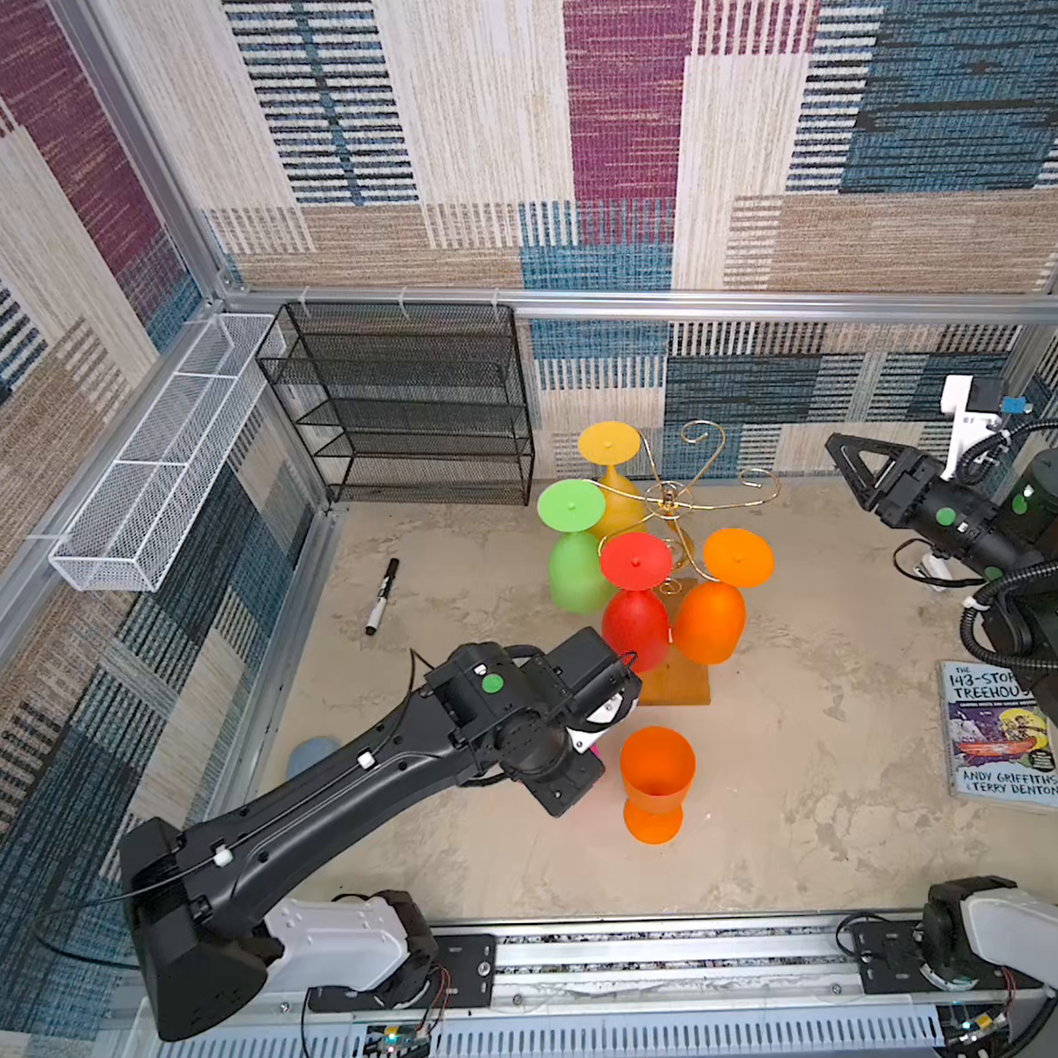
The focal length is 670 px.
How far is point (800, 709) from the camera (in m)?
0.954
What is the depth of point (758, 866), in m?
0.824
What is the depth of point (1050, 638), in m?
0.488
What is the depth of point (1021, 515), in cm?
50.8
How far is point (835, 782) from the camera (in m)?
0.888
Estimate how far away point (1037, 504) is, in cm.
49.2
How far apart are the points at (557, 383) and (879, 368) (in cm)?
53.3
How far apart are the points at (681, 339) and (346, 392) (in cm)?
55.8
